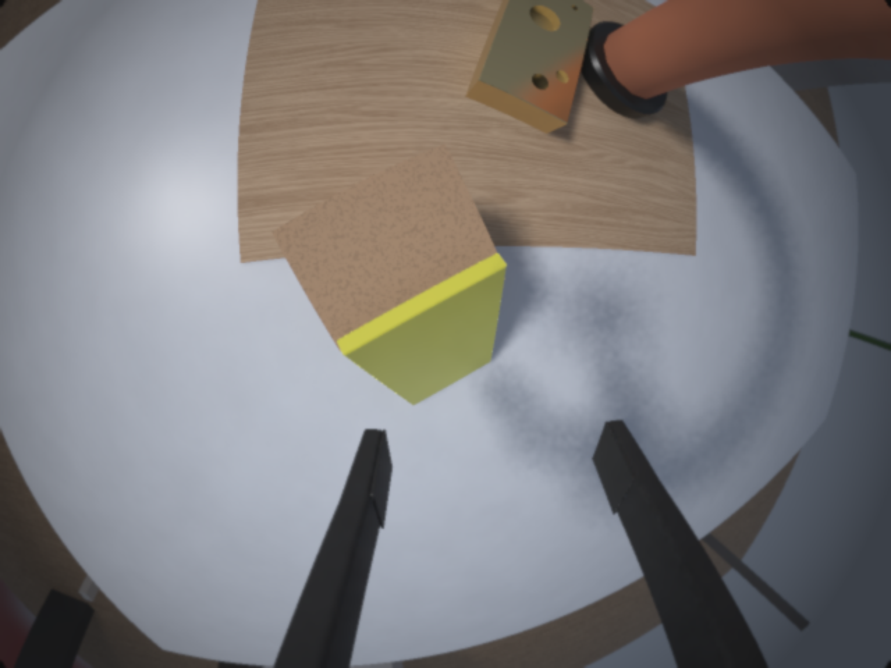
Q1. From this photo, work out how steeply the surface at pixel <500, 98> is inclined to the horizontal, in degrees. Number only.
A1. 89

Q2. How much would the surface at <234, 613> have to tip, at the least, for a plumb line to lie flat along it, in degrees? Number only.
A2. 90

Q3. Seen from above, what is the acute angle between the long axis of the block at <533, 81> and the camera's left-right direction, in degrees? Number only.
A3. 72

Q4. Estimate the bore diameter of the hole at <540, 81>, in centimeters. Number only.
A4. 1.2

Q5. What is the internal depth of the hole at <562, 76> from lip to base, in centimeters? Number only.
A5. 0.5

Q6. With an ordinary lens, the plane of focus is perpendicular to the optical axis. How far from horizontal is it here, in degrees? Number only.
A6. 20

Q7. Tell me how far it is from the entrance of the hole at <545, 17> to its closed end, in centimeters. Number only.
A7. 0.9

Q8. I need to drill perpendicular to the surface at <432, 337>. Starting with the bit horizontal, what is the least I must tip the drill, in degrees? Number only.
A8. 39

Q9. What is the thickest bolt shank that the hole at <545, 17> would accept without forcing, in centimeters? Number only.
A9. 2.4

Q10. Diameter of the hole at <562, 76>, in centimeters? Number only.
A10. 1.0

